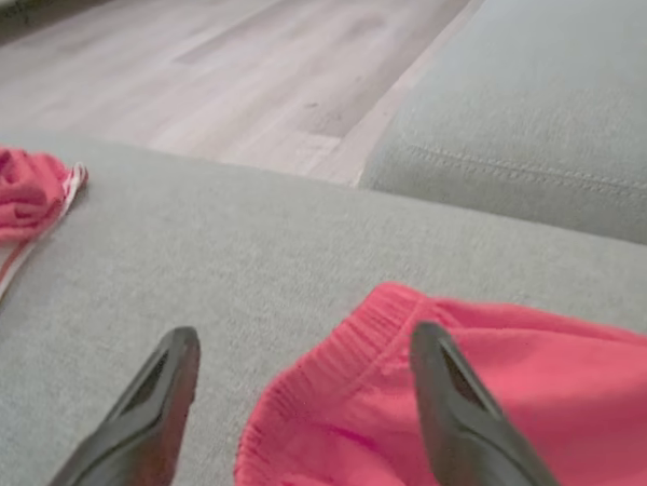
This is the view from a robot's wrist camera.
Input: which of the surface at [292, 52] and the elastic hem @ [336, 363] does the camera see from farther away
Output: the surface at [292, 52]
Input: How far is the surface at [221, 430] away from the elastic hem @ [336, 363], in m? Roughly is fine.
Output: 0.05 m
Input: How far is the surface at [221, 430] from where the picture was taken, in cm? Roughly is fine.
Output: 19 cm
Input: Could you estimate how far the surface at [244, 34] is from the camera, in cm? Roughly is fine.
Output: 190 cm
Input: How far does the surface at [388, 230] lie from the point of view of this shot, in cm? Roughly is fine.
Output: 30 cm
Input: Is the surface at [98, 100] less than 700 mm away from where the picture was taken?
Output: no
